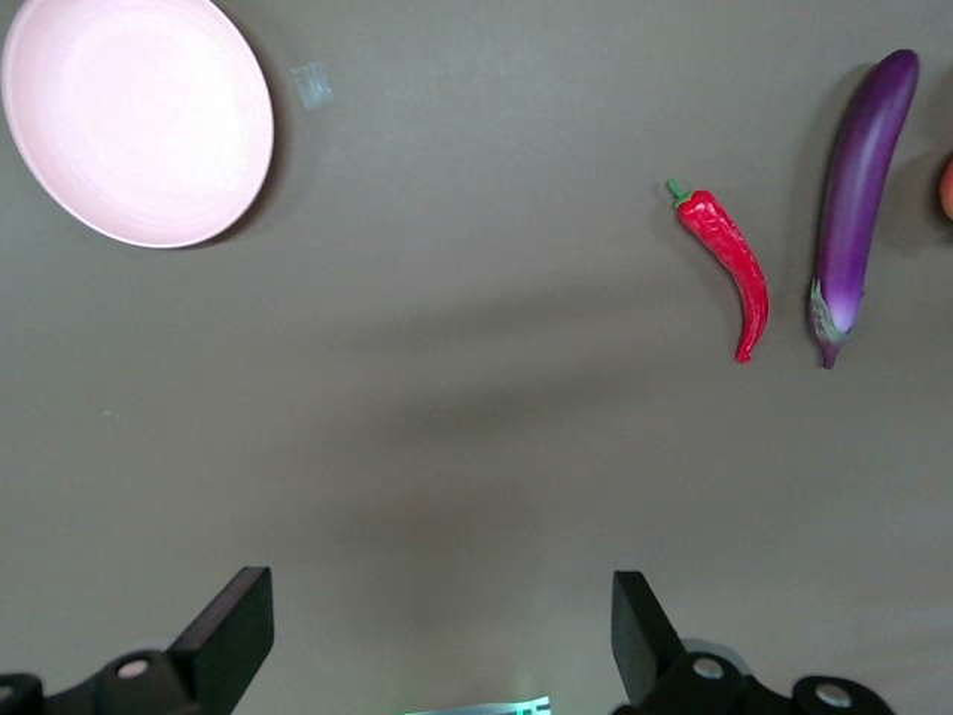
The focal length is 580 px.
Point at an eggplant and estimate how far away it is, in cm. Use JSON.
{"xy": [874, 118], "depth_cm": 43.0}
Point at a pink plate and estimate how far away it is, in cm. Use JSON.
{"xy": [137, 103], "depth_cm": 44.7}
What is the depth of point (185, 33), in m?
0.429
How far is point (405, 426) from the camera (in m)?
0.537
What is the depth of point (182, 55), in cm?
43.6
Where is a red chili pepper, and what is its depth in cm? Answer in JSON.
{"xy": [703, 215], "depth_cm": 46.5}
